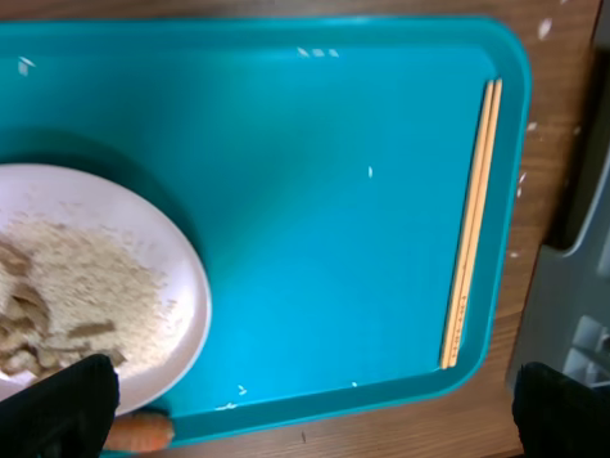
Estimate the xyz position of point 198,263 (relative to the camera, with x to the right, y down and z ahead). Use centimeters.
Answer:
(-6.7, 2.2, 26.6)

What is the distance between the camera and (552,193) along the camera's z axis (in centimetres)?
32.8

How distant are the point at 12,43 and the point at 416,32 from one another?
0.735ft

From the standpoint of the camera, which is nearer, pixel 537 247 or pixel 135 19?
pixel 135 19

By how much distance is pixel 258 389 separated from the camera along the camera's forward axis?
345mm

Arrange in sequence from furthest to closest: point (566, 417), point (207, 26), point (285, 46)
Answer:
point (285, 46) > point (207, 26) > point (566, 417)

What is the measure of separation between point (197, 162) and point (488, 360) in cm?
31.6

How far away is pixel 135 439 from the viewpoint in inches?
12.21

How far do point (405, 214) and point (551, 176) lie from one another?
0.408 ft

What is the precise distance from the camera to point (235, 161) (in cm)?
27.0

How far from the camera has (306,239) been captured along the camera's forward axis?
0.301 metres

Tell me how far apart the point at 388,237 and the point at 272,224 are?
0.088 m

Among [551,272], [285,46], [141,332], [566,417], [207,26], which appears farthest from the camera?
[551,272]

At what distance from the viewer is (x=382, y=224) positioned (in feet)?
1.009

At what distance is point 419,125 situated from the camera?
0.285 metres

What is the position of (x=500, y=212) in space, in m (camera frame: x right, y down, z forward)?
(0.147, -0.012, 0.309)

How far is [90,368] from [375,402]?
1.047 feet

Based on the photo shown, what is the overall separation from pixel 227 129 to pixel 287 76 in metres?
0.049

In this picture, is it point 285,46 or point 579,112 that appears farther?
point 579,112

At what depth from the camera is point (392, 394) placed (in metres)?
0.365

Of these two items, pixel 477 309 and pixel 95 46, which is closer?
pixel 95 46

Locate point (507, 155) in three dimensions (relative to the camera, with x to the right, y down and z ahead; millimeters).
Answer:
(145, -53, 293)

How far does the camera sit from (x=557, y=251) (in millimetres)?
329
